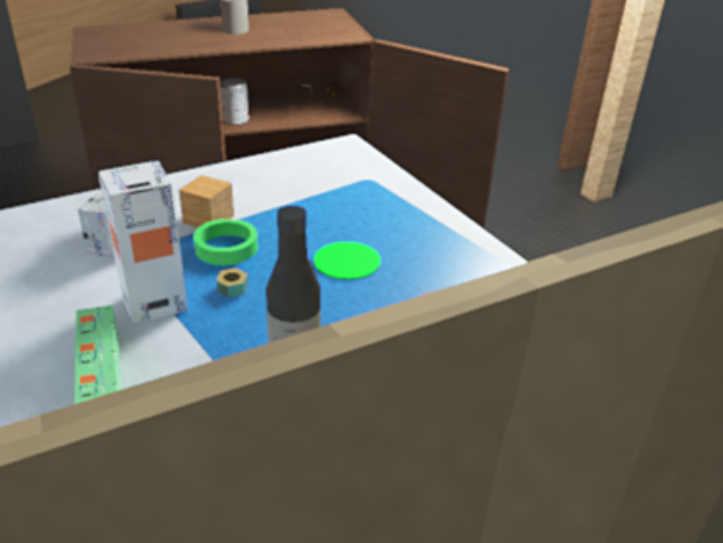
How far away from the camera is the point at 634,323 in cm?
42.0

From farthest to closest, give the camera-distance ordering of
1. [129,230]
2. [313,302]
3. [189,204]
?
1. [189,204]
2. [129,230]
3. [313,302]

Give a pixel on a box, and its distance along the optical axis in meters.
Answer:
(145, 240), 0.900 meters

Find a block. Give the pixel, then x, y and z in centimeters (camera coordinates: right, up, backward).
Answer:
(205, 201), at (-23.8, 10.7, -112.7)

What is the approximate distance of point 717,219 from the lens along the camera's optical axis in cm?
42.0

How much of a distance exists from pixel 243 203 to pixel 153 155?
77.5 centimetres

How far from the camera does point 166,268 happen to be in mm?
934

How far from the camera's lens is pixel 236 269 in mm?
1033

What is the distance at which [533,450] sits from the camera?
43.8cm

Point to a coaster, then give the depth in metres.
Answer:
[347, 261], 1.090 metres

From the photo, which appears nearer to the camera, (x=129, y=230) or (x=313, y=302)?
(x=313, y=302)

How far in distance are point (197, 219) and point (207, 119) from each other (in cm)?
73.8

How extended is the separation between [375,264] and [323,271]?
0.078m

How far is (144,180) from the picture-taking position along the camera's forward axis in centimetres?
88.3

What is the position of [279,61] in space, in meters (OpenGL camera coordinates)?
(-0.255, 0.646, -2.313)

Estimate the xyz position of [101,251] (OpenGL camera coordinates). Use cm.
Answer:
(-38.6, 3.0, -108.3)

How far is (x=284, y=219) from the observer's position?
0.733 meters

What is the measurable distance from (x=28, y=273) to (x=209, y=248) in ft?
0.865

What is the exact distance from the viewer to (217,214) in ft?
3.776
